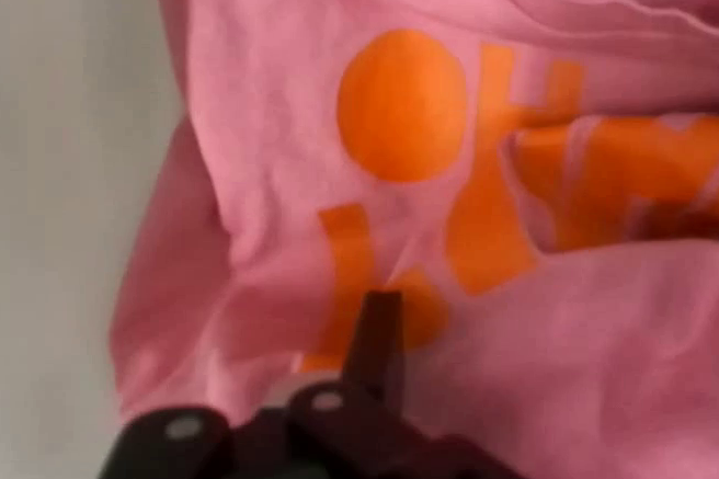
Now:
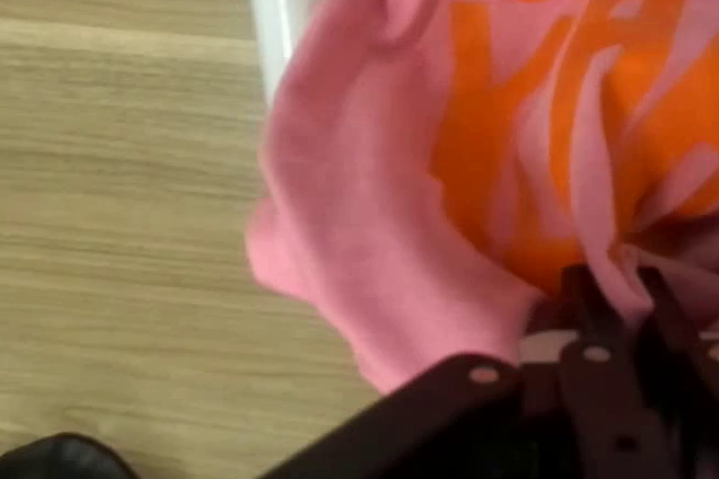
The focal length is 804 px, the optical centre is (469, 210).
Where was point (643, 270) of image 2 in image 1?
on the gripper
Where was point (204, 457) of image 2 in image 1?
out of view
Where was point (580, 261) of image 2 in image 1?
moved
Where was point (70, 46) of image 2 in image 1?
out of view
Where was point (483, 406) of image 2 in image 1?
on the gripper
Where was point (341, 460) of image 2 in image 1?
on the gripper
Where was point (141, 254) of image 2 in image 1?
out of view
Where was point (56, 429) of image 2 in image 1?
out of view
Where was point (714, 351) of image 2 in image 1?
on the gripper
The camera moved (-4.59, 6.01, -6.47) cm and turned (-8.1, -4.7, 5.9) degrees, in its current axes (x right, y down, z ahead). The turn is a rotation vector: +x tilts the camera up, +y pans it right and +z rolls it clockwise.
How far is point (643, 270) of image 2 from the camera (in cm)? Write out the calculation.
In image 1: it moves with the camera, so can't triangulate
Depth by eye ≈ 16.4 cm
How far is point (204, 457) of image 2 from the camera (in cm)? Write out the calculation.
In image 1: out of view, so can't triangulate
Depth by eye ≈ 50.0 cm
